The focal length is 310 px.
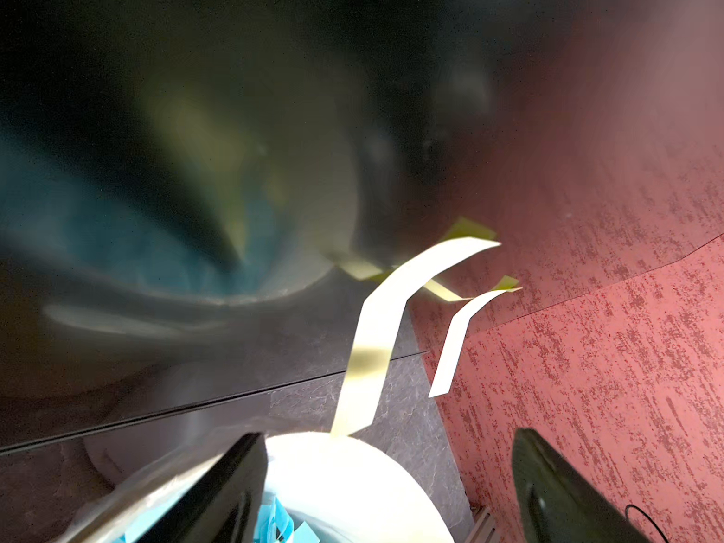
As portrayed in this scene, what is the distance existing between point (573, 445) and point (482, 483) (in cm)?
24.1

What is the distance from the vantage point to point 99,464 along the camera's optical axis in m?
0.316

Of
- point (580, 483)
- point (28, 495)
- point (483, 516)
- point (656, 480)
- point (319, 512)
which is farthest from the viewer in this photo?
point (483, 516)

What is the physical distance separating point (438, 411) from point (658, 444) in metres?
0.430

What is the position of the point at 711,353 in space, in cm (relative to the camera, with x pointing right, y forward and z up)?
(62.2, 49.9, -13.6)

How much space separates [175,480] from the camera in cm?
11.4

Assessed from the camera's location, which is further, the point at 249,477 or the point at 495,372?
the point at 495,372

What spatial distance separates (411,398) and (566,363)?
1.143 feet

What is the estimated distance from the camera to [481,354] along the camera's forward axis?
768 millimetres

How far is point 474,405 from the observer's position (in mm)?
772

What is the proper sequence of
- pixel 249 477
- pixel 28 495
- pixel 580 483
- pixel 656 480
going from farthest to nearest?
pixel 656 480 → pixel 28 495 → pixel 249 477 → pixel 580 483

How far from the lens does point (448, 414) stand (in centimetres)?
81.6

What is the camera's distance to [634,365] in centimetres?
56.7

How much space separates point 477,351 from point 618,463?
334 mm

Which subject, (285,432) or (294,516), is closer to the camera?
(285,432)

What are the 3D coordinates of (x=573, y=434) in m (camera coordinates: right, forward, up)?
(0.452, 0.629, -0.326)

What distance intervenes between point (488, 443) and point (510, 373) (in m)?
0.173

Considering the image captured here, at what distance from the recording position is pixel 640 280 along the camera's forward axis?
570 millimetres

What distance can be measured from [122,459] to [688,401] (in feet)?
2.778

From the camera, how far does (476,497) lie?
75.8cm

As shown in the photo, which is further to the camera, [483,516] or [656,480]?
[483,516]

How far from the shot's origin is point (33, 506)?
0.288 metres

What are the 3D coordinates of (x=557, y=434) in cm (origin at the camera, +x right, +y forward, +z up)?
(42.9, 64.9, -33.4)
